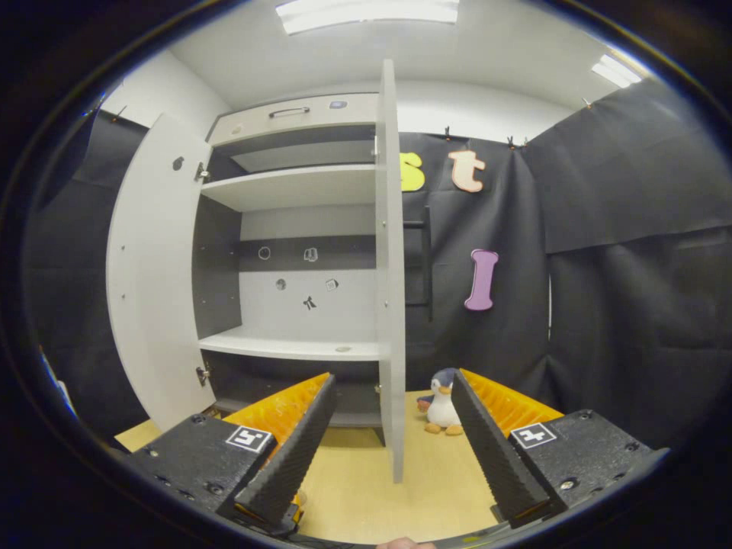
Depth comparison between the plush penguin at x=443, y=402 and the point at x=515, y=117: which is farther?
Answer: point at x=515, y=117
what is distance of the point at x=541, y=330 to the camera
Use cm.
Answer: 93.9
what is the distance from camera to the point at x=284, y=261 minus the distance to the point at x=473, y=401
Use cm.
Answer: 67.5
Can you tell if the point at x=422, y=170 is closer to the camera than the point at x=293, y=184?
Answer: nope
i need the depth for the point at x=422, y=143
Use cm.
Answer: 104.7
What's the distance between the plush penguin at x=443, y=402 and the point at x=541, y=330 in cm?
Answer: 71.3
